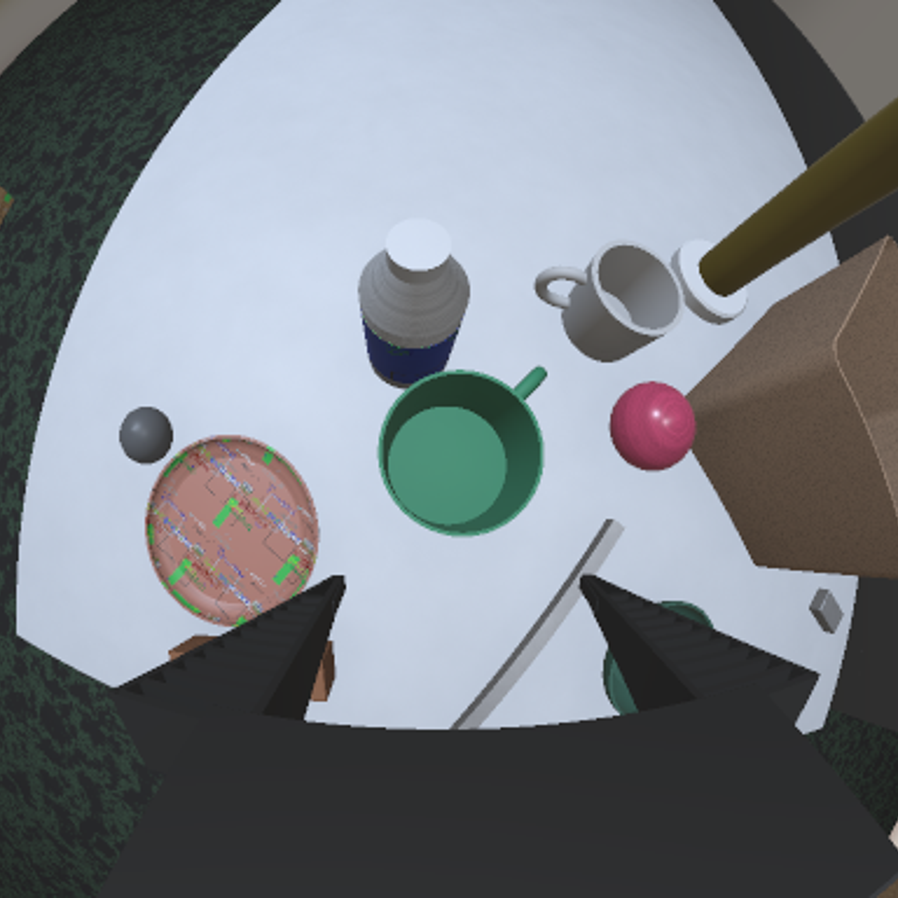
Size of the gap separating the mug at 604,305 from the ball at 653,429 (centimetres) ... 3 centimetres
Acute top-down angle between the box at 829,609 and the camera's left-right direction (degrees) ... 42°
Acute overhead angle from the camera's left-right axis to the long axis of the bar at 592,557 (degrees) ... 53°
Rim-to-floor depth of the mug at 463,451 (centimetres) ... 7 centimetres
